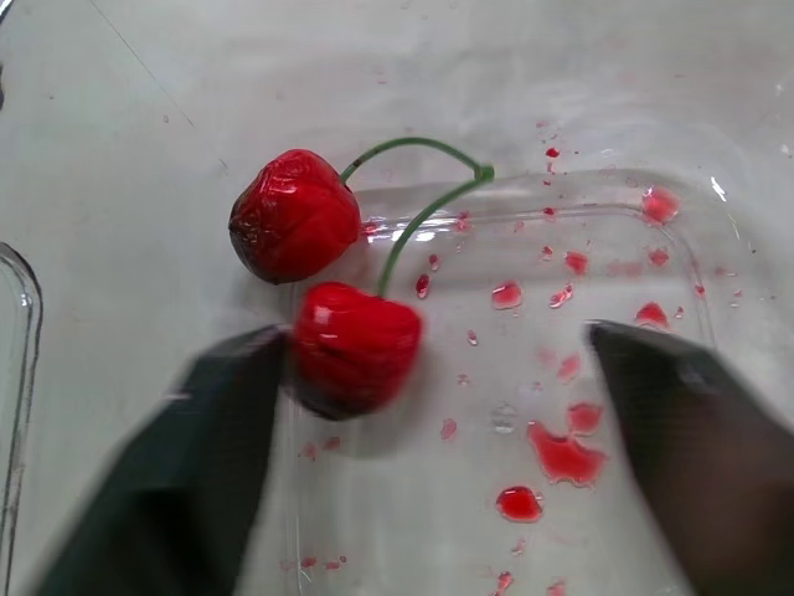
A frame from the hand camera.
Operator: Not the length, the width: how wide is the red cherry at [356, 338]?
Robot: 2.6 centimeters
